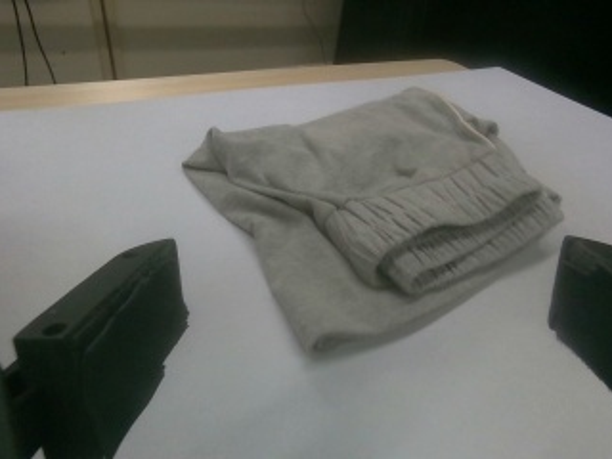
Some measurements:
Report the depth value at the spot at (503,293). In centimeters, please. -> 24.0 cm
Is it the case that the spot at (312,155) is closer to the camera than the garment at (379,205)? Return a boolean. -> false
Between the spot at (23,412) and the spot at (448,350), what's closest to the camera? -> the spot at (23,412)
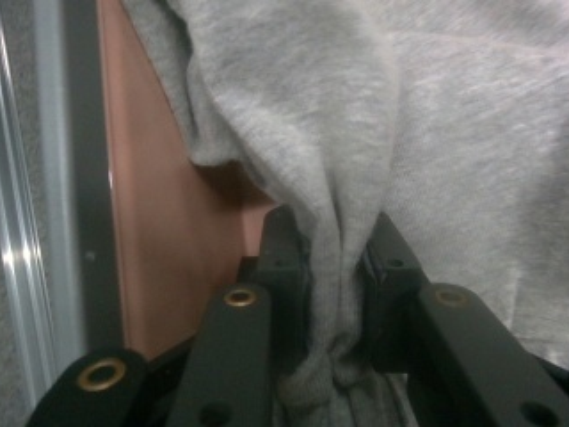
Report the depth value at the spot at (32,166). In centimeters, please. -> 91.0 cm
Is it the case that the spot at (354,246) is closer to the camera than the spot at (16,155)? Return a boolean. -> true
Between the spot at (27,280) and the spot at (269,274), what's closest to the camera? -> the spot at (269,274)
